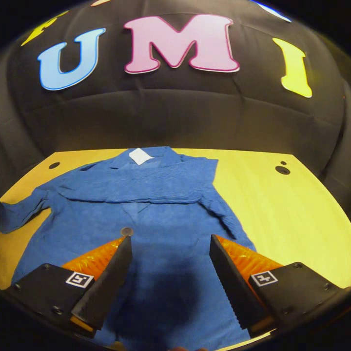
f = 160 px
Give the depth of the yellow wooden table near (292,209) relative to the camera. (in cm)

approximately 28 centimeters

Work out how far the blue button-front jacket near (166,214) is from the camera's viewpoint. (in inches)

approximately 11 inches

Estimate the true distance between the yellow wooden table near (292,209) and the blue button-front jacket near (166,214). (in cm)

approximately 29 centimeters

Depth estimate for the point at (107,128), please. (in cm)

approximately 53 centimeters

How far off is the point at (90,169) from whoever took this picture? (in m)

approximately 0.45 meters

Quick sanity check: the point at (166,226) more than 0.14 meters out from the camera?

yep

